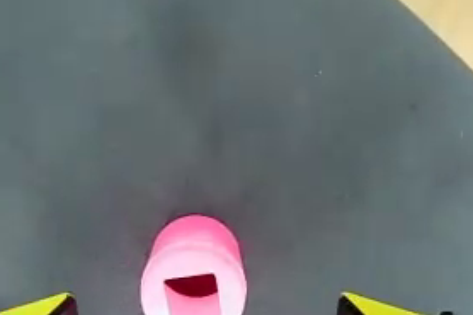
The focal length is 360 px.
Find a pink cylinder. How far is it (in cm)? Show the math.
Location: (193, 278)
Opposite edges: (142, 280), (245, 280)
Span in pixels = 245 − 142 = 103 px
True span ≈ 3.3 cm
Depth = focal length × true span ÷ span in pixels = 360 × 3.3 ÷ 103 = 11.5 cm
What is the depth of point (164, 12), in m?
0.156
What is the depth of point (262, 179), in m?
0.161
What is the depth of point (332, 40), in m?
0.159
